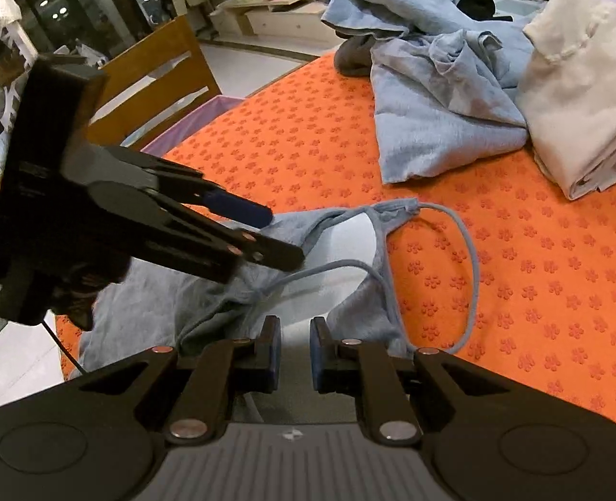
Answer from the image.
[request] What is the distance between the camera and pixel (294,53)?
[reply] around 2622 millimetres
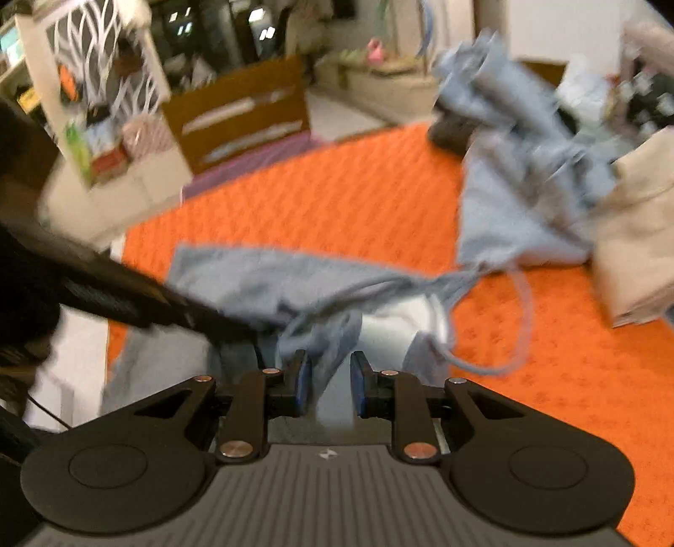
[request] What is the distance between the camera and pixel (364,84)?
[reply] around 2791 millimetres
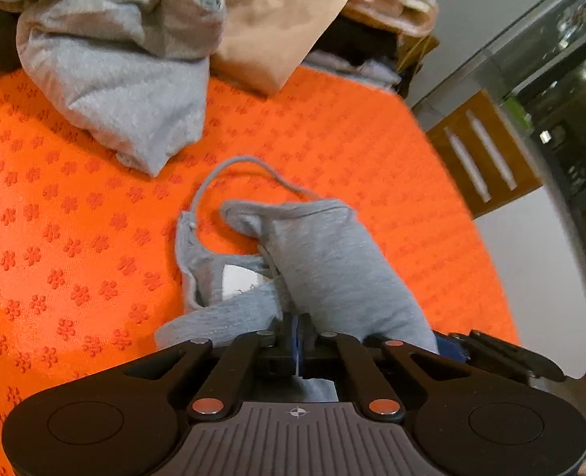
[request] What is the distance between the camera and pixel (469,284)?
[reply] around 356 millimetres
